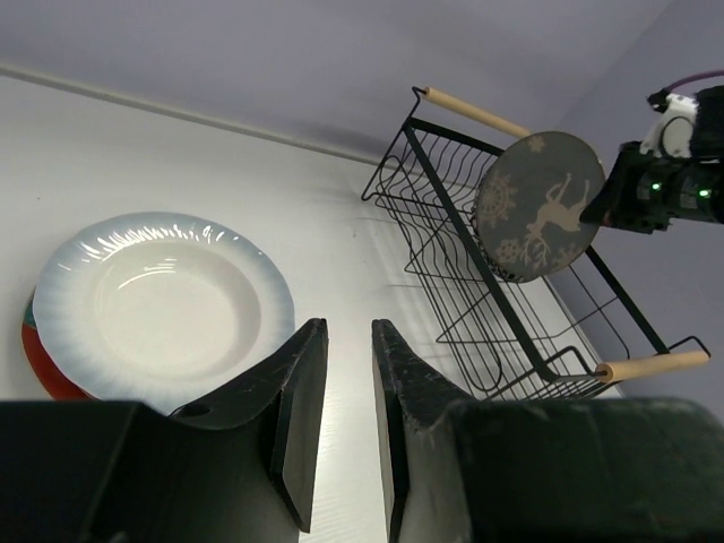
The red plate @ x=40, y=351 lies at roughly 0.338 metres from the camera.
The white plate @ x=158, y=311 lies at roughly 0.420 metres from the camera.
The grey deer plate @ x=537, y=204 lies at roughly 0.578 metres from the camera.
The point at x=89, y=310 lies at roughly 0.372 metres from the camera.
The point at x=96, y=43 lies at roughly 0.559 metres from the camera.
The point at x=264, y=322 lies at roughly 0.425 metres from the camera.
